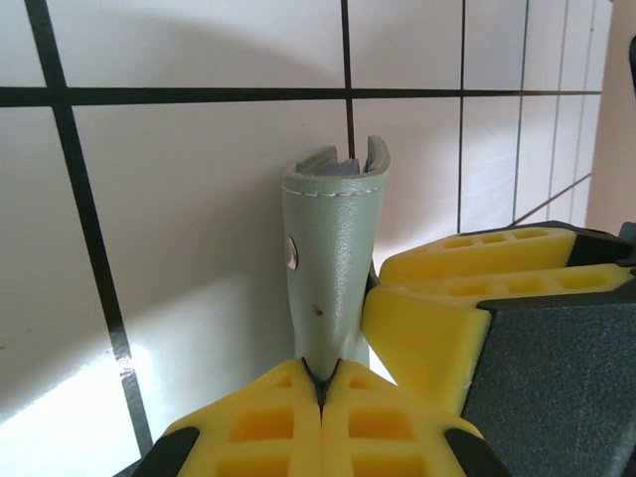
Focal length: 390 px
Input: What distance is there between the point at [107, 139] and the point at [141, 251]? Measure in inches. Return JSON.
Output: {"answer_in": 1.2}
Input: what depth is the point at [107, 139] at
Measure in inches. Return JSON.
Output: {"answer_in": 3.7}
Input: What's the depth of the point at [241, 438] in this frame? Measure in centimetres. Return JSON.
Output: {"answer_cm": 7.0}
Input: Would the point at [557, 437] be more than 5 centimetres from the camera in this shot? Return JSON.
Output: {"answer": true}
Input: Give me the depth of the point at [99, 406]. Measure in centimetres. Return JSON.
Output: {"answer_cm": 10.2}
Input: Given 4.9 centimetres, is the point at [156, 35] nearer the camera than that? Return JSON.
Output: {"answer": false}
